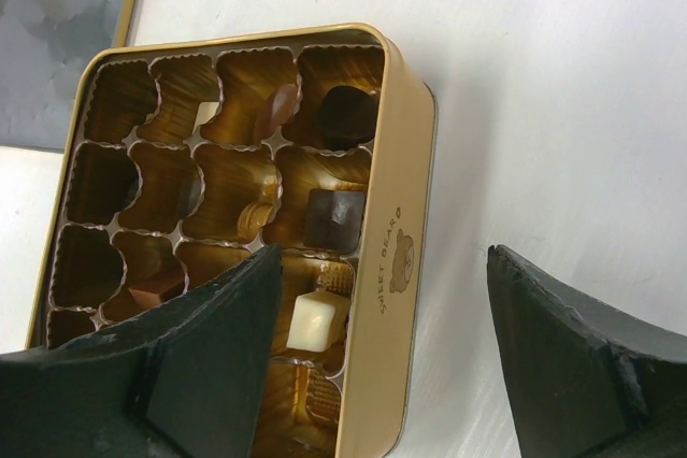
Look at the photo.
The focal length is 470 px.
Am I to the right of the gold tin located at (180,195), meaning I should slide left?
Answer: Yep
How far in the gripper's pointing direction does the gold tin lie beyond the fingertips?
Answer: About 7.4 cm
